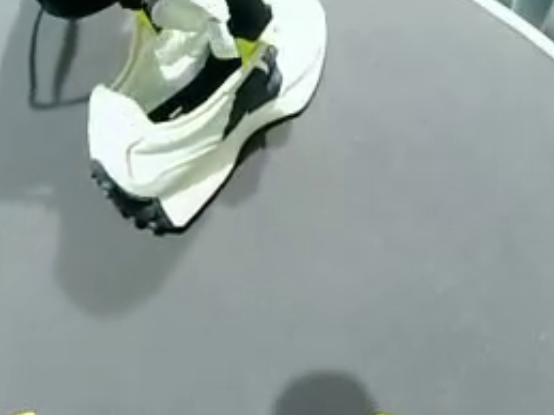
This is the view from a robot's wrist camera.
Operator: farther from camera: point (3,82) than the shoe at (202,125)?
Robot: Yes.
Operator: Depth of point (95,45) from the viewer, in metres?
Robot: Approximately 0.484 m.
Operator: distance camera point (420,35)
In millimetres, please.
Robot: Approximately 473 mm.
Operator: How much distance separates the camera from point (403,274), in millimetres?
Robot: Approximately 337 mm.
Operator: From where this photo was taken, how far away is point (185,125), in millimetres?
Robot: Approximately 324 mm.
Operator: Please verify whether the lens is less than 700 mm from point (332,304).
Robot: Yes.
